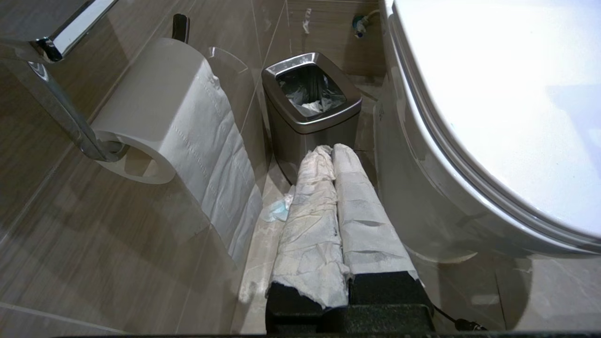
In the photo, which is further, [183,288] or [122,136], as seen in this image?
[183,288]

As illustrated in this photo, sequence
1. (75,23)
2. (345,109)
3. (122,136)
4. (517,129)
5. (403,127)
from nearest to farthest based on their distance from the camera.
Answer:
(75,23)
(122,136)
(517,129)
(403,127)
(345,109)

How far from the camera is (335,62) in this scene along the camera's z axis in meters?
1.10

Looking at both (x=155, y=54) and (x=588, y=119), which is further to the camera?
(x=588, y=119)

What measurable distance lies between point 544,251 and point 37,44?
19.13 inches

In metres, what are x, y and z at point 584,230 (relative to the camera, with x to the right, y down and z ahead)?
(0.301, 0.059, 0.317)

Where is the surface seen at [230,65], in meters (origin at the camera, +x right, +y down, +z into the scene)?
(-0.125, -0.194, 0.540)

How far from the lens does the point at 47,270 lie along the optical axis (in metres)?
0.23

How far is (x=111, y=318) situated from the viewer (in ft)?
1.01

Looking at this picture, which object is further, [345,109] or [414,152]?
[345,109]

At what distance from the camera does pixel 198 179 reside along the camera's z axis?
0.26 m

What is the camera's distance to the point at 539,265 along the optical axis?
668 millimetres

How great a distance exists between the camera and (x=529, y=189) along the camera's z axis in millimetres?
347

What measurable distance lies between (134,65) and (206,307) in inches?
17.49

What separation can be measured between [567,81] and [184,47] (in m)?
0.51

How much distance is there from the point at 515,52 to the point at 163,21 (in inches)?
19.76

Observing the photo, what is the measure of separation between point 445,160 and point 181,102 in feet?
1.13

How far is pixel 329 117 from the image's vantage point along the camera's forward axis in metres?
0.65

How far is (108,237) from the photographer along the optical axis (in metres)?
0.29

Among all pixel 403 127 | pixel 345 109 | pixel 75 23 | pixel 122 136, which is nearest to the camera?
pixel 75 23

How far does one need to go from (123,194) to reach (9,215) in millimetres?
108

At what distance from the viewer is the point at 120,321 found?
32.3 centimetres

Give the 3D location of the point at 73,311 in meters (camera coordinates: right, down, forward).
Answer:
(-0.198, 0.120, 0.261)
